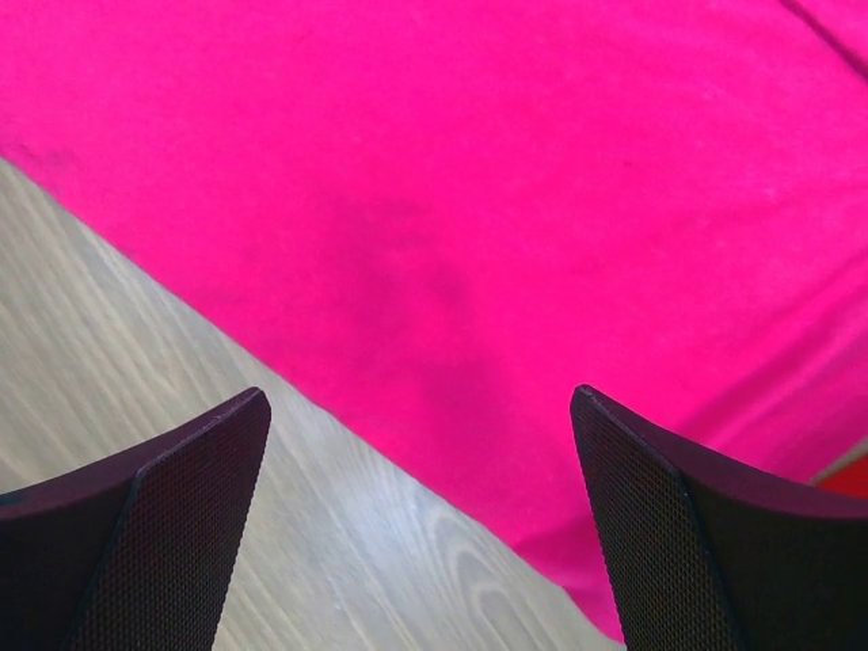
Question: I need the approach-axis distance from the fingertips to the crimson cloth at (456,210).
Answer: About 118mm

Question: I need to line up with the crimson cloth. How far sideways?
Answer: Right 15mm

